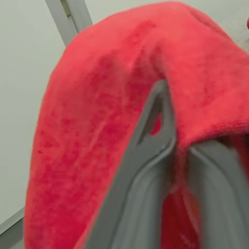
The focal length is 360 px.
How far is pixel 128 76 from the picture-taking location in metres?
0.106

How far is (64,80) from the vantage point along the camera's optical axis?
0.119 m

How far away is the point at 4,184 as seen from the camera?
2.592 feet

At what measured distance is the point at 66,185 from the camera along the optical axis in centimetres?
12.8

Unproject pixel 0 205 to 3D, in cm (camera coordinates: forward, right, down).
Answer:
(79.8, -25.0, 16.3)

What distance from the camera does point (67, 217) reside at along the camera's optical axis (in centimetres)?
13.0

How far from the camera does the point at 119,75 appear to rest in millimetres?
108

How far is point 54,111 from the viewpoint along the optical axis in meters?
0.123

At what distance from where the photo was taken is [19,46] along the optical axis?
2.372 ft

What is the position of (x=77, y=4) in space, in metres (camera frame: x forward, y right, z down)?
(0.764, -0.101, -0.260)

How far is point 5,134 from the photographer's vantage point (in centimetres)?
76.0
